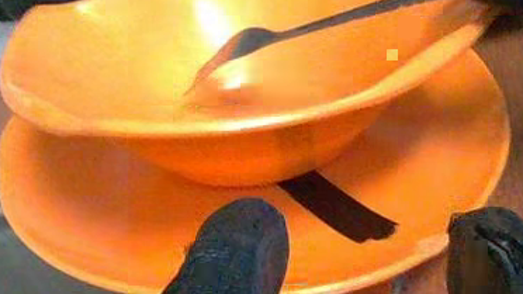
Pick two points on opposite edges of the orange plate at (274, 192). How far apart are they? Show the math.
Real span ≈ 17.5 cm
Endpoints: (16, 230), (505, 159)
Span in pixels = √((505 − 16)² + (230 − 159)²) = 494 px
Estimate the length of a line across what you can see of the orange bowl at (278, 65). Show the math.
Real span ≈ 14.6 cm
Endpoints: (32, 123), (491, 15)
Span in pixels = √((491 − 32)² + (123 − 15)²) = 472 px
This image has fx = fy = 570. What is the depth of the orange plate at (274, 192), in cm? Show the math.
Distance = focal length × real span / span in pixels = 570 × 17.5 / 494 = 20.2 cm
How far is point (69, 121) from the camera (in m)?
0.158
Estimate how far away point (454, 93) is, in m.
0.258
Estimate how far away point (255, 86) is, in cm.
27.4
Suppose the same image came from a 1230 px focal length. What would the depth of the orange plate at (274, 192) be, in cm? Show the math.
Distance = focal length × real span / span in pixels = 1230 × 17.5 / 494 = 43.6 cm
